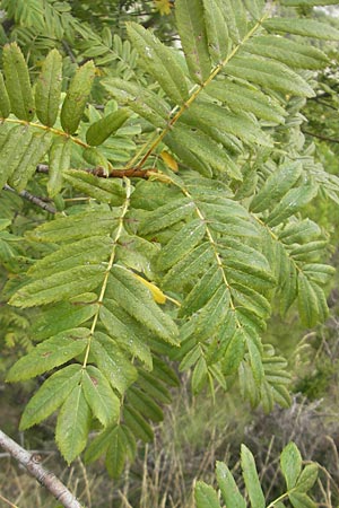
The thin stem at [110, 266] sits 436mm from the camera.
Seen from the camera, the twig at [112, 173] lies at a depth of 488mm.
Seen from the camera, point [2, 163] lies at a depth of 466mm.
